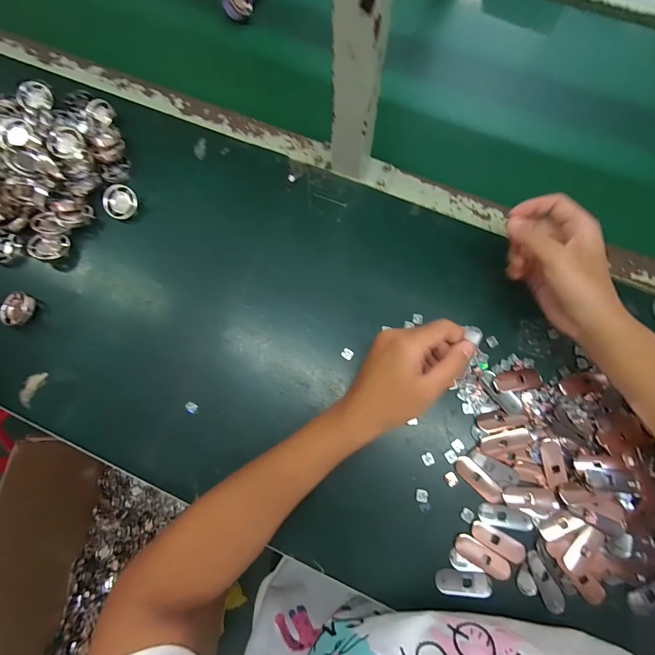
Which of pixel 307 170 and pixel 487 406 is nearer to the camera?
pixel 487 406

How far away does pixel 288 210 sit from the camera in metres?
0.409

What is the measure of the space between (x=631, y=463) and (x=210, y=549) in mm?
392

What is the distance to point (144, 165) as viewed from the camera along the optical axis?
418mm

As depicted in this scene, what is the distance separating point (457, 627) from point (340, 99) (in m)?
0.463

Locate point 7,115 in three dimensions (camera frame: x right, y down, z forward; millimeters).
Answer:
(-402, -267, 417)

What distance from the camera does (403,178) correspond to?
16.31 inches

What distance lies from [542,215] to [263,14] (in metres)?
0.504

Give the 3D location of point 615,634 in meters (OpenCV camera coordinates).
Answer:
(0.250, 0.266, 0.288)

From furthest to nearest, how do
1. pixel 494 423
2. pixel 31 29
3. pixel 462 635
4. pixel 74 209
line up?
1. pixel 31 29
2. pixel 74 209
3. pixel 494 423
4. pixel 462 635

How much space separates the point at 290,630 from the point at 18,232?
0.530 m

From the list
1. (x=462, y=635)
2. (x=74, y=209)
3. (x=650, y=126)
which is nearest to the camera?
(x=462, y=635)

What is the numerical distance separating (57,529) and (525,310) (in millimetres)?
1107

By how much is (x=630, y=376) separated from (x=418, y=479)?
20.3cm

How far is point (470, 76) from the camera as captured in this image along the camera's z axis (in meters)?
0.510

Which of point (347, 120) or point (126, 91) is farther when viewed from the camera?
point (126, 91)

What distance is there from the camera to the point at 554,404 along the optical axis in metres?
0.331

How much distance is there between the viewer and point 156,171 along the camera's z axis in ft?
1.368

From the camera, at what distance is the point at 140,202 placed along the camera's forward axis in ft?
1.325

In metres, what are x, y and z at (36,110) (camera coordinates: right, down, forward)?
(-0.376, -0.281, 0.429)

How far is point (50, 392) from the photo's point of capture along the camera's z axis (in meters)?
0.348

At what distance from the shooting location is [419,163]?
0.488 m

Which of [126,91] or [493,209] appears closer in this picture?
[493,209]
